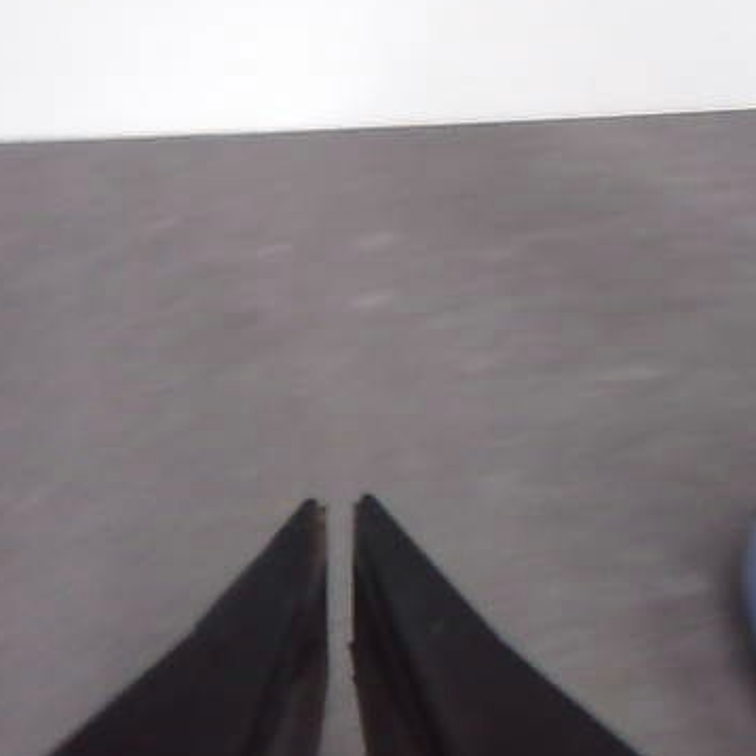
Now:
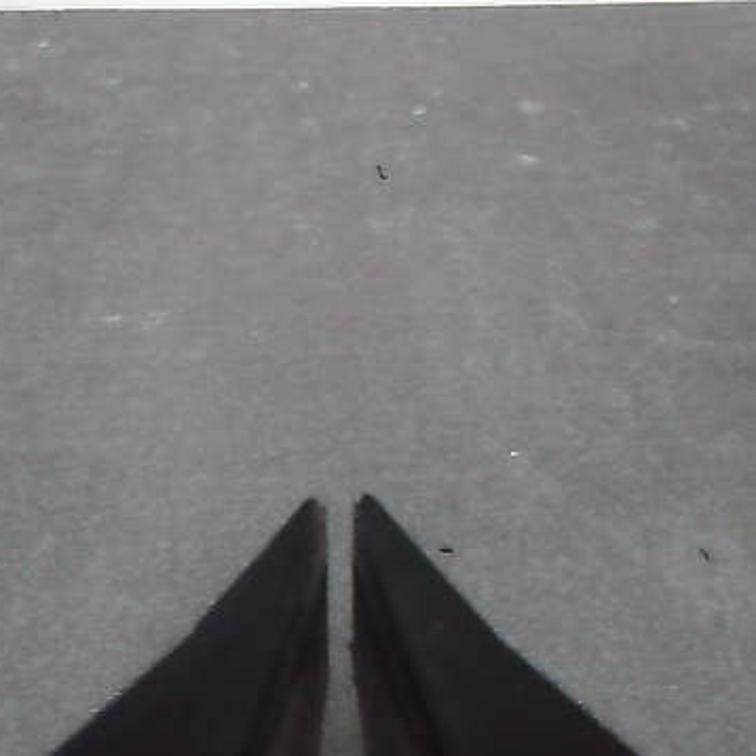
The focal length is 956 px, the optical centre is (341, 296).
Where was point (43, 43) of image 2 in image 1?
out of view
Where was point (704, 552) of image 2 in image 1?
hidden
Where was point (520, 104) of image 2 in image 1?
[364, 239]
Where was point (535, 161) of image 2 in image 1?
[379, 301]
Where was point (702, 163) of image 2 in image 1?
[523, 297]
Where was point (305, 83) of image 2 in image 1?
[166, 222]
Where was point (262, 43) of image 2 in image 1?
[123, 177]
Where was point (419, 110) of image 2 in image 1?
[271, 249]
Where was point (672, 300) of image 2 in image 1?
[500, 445]
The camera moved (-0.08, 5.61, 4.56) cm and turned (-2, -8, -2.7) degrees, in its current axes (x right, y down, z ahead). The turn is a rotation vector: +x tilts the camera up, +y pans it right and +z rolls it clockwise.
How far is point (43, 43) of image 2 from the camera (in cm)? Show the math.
Same point in image 1: out of view, so can't triangulate
Depth ~ 63.8 cm
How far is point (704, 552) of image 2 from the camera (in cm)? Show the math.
Same point in image 1: hidden, so can't triangulate
Depth ~ 27.2 cm
